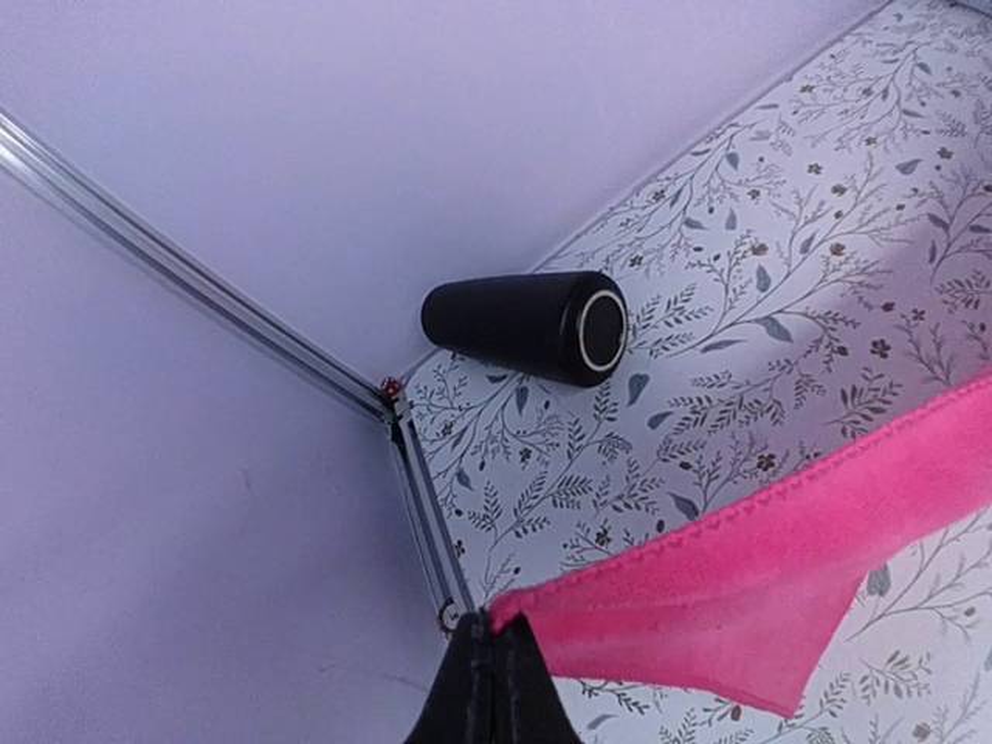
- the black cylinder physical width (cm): 8.3
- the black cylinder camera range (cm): 40.6
